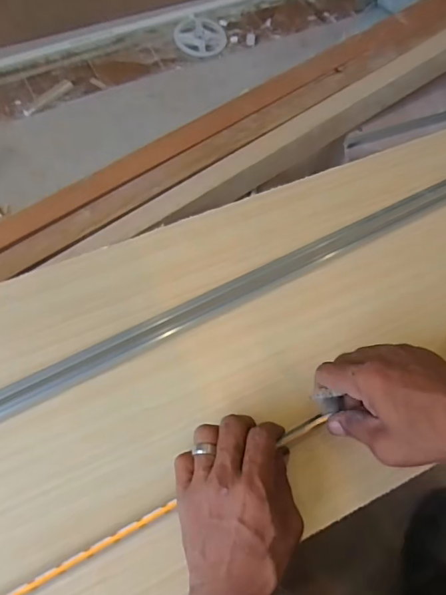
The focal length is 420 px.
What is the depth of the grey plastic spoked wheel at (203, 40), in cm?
100.7
